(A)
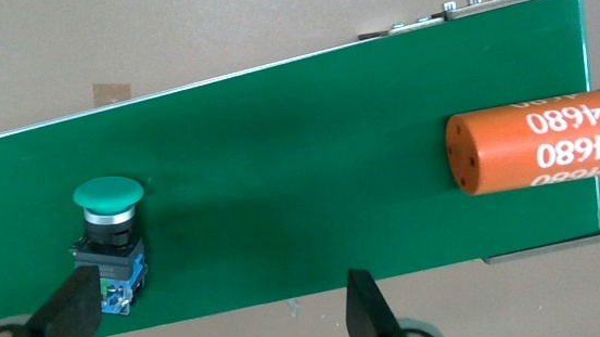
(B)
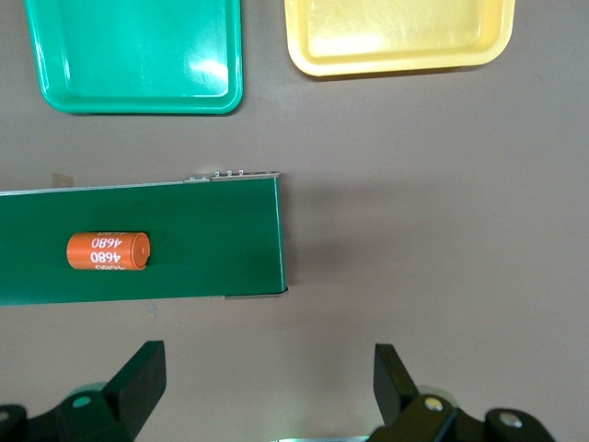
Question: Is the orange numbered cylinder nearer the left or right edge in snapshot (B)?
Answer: Left

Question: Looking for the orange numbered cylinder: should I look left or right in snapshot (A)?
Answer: Right

